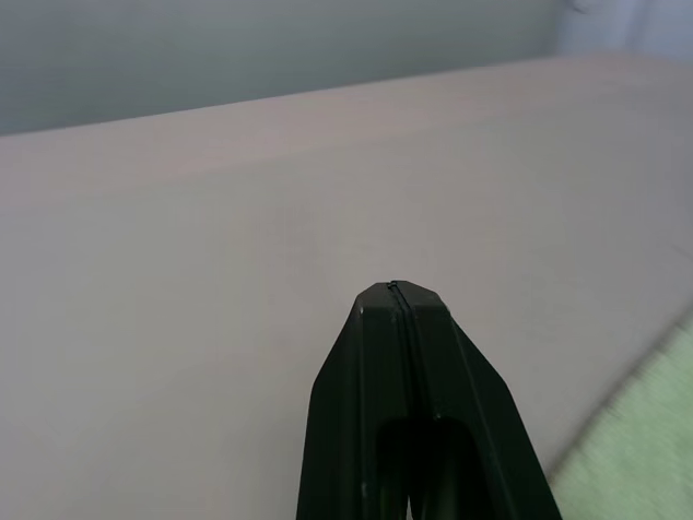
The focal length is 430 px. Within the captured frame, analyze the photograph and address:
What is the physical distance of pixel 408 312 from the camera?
2.89 inches

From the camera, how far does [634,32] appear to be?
2.656 ft

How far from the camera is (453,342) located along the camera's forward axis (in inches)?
2.70

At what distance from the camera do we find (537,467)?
57mm

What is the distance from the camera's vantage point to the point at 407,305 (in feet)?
0.25

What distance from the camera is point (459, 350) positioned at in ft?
0.22

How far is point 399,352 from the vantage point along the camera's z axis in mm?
66

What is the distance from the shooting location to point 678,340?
206mm

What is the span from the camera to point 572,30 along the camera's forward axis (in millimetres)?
851
